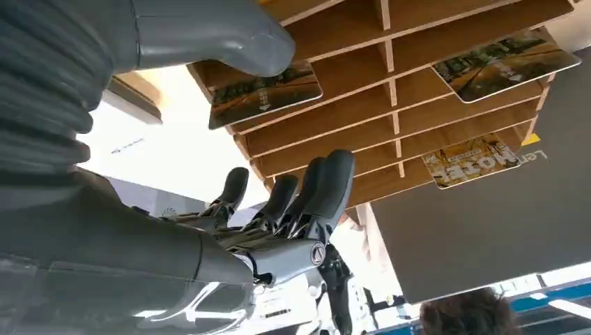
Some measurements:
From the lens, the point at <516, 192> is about 34 cm away.
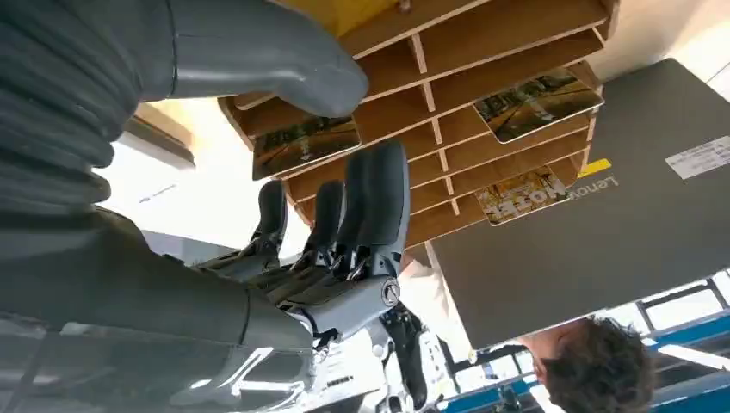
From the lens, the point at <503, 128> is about 19 cm away.
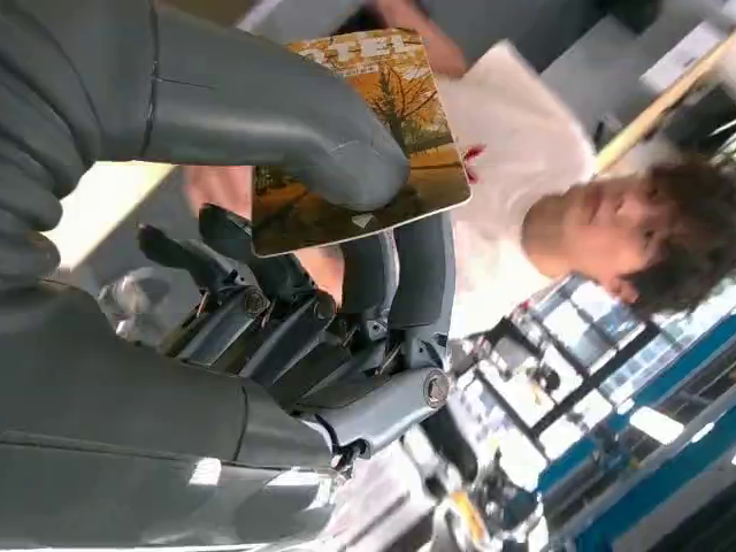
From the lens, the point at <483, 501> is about 189 cm away.
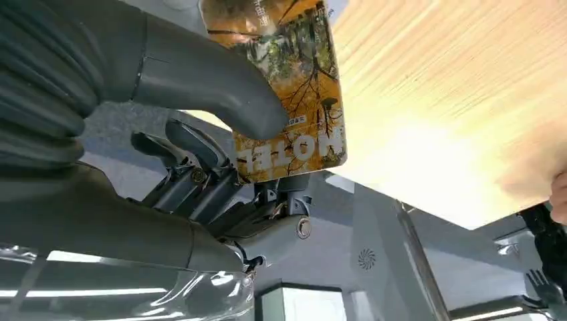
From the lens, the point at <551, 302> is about 137 cm away.
